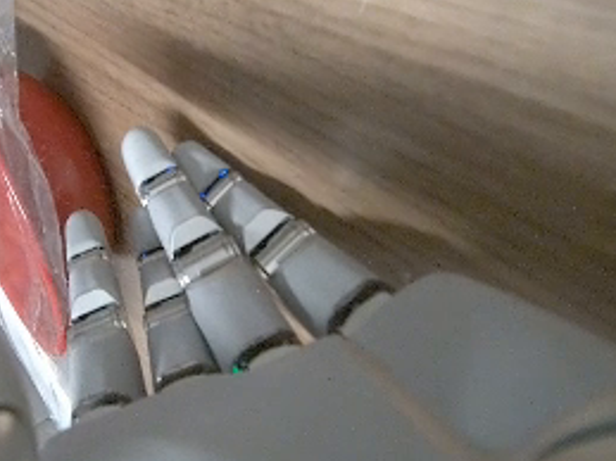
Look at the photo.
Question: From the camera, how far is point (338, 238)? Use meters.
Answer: The distance from the camera to point (338, 238) is 0.125 meters.

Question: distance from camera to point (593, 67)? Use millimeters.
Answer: The estimated depth of point (593, 67) from the camera is 87 millimeters.

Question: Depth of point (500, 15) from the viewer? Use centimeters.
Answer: The estimated depth of point (500, 15) from the camera is 9.0 centimeters.

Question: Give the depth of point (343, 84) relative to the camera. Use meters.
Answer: The estimated depth of point (343, 84) from the camera is 0.108 meters.

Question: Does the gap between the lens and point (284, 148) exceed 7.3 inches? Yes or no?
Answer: no

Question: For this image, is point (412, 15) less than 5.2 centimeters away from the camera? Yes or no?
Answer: no

